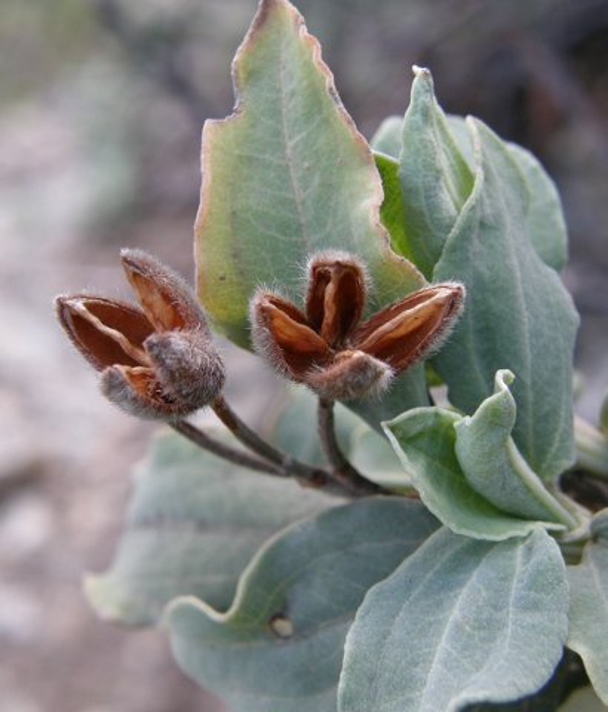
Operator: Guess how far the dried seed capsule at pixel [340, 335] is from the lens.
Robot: ~9.2 centimeters.
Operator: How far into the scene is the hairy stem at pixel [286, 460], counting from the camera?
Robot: ~10.0 centimeters.
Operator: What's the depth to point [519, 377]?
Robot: ~9.9 centimeters.
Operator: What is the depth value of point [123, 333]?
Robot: ~9.1 centimeters.
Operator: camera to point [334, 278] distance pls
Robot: ~8.8 centimeters.
